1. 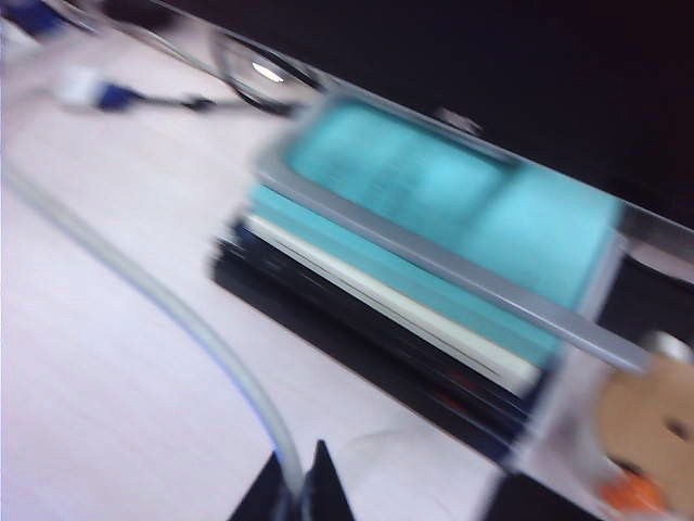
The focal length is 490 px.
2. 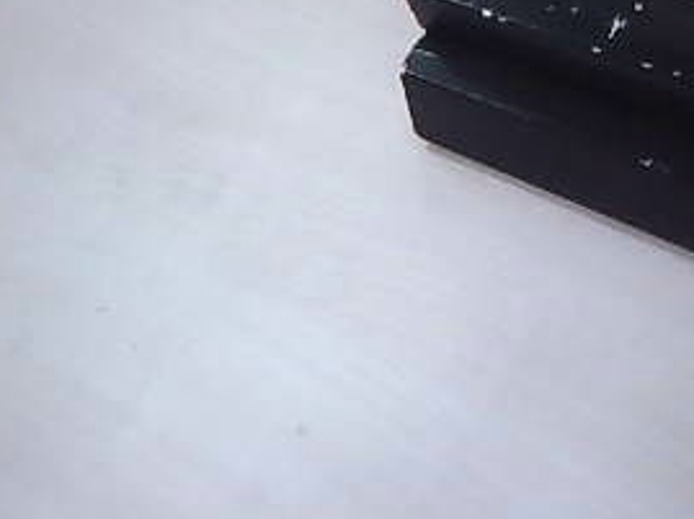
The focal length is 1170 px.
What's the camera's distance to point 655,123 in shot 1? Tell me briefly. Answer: Roughly 24.5 cm from the viewpoint.
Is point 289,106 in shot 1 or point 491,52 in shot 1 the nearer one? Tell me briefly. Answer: Going with point 491,52 in shot 1.
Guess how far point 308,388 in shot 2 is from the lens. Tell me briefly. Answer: Point 308,388 in shot 2 sits about 28.9 cm away.
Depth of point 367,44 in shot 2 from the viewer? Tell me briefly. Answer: About 34.3 cm from the camera.
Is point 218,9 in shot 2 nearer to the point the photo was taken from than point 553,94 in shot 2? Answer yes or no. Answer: No.
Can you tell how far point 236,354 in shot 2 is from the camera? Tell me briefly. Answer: 30.1 cm from the camera.
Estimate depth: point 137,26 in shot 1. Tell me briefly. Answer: Roughly 63.6 cm from the viewpoint.
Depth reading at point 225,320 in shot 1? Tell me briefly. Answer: 42.0 cm or so.
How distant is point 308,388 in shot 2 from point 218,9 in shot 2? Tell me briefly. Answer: approx 14.1 cm
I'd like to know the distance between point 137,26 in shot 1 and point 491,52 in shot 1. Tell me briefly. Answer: Roughly 54.5 cm.
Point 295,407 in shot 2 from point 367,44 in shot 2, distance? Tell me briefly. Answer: I get 11.5 cm.
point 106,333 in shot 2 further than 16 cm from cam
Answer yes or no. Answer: Yes.
